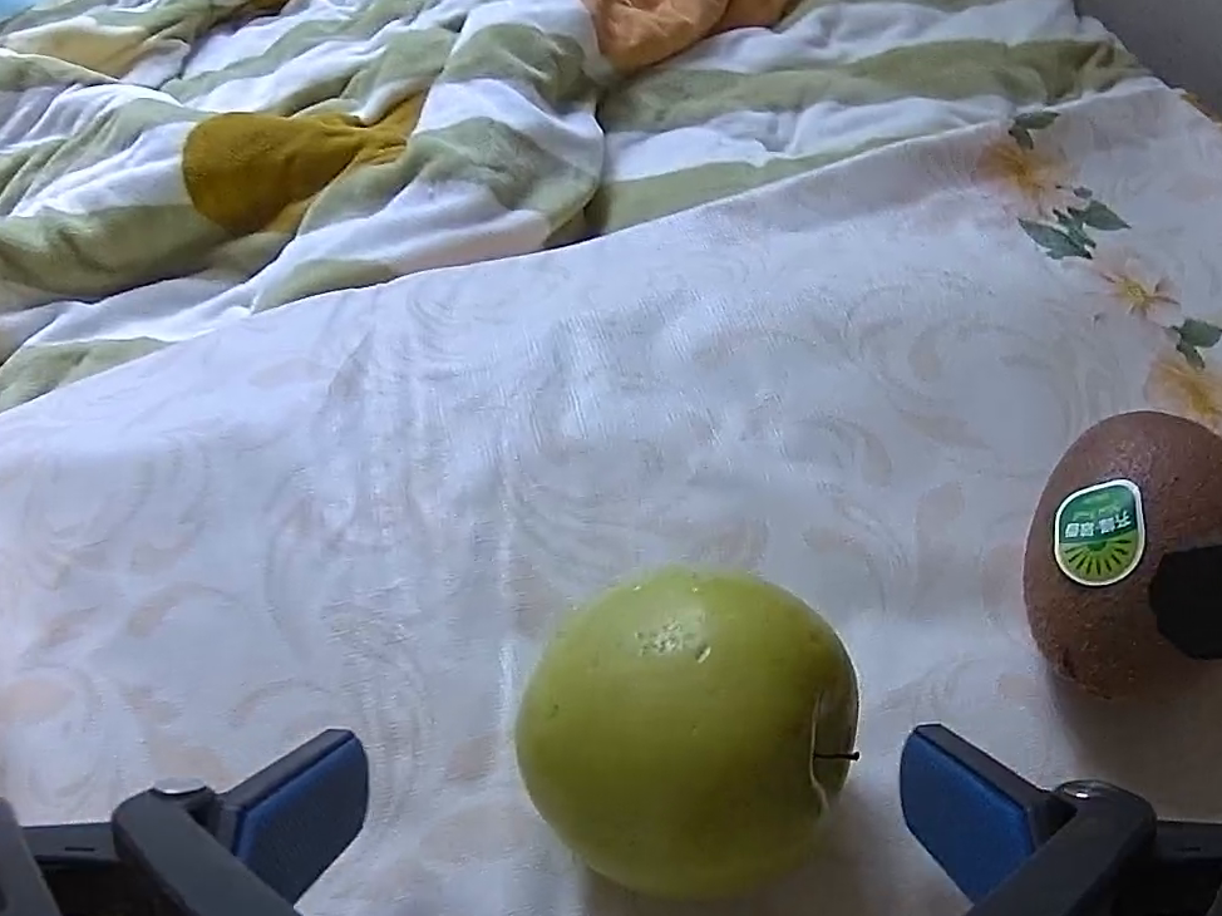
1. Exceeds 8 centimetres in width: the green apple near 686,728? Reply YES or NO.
NO
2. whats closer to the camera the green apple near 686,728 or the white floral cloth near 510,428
the green apple
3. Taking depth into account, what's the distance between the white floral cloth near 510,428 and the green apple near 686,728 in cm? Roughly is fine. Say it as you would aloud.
ten centimetres
